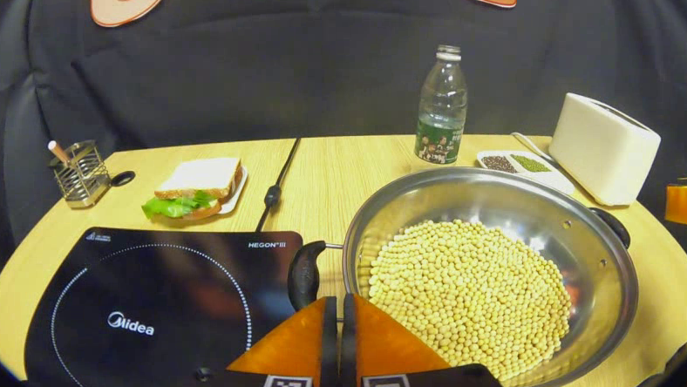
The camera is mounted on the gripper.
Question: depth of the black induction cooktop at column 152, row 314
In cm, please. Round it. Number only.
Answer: 16

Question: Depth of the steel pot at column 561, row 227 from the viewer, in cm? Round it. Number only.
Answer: 23

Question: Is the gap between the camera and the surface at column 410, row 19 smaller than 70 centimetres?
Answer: yes

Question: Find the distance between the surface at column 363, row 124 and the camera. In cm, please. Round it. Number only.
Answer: 60

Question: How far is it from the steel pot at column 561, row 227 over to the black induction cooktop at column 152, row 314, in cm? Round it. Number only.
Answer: 39

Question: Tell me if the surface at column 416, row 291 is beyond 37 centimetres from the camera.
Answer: no

